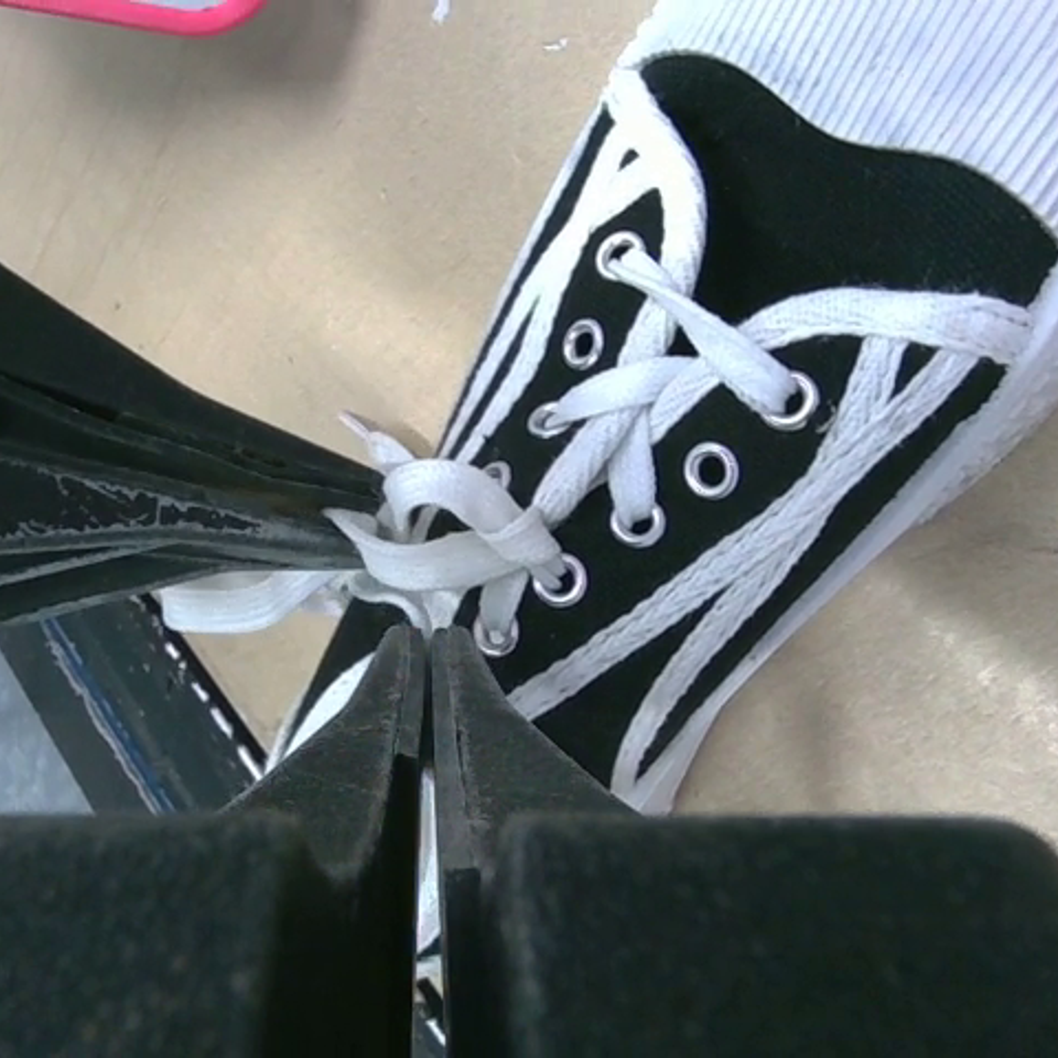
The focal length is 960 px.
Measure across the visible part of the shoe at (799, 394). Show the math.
Actual span ≈ 8.6 cm
Opposite edges: (553, 188), (936, 510)
Span in pixels = √((936 − 553)² + (510 − 188)²) = 500 px
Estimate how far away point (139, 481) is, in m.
0.140
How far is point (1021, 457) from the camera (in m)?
0.164
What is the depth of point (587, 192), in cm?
16.4
